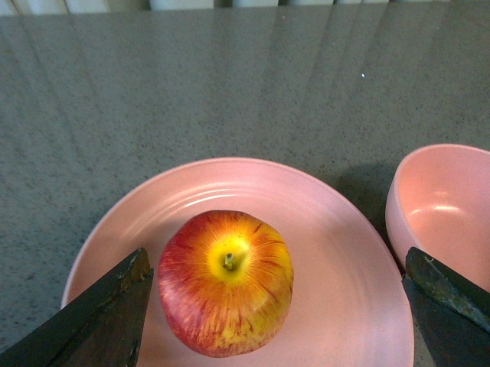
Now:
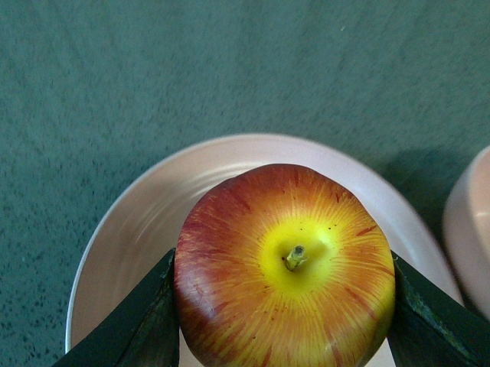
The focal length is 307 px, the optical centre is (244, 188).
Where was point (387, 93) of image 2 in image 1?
[336, 120]
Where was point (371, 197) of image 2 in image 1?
[324, 203]
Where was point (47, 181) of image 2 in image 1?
[38, 211]
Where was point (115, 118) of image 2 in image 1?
[98, 154]
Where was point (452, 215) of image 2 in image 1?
[389, 211]
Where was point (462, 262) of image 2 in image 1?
[400, 248]
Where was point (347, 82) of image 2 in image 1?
[301, 113]
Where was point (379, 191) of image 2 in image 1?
[330, 197]
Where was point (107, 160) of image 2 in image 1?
[93, 190]
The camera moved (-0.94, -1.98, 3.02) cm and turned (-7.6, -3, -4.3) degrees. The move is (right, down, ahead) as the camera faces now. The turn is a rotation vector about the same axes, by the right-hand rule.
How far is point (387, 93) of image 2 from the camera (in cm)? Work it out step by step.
In image 1: (336, 120)
Lens distortion: small
Corrected for the turn = (336, 120) rotated by (7.6, 3, 4.3) degrees = (364, 82)
Shift in x = 364 - 387 = -23 px
Pixels from centre = 364 - 244 = 120 px
Depth = (focal length * move right - pixels from centre * move ahead) / shift = (307 * (-0.94) - 120 * 3.02) / (-23) = (-288.58 - 362.4) / (-23) = -650.98 / (-23) = 28.3 cm
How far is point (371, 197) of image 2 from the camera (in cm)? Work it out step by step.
In image 1: (324, 203)
Lens distortion: small
Corrected for the turn = (324, 203) rotated by (7.6, 3, 4.3) degrees = (342, 169)
Shift in x = 342 - 371 = -29 px
Pixels from centre = 342 - 244 = 98 px
Depth = (focal length * move right - pixels from centre * move ahead) / shift = (307 * (-0.94) - 98 * 3.02) / (-29) = (-288.58 - 295.96) / (-29) = -584.54 / (-29) = 20.2 cm
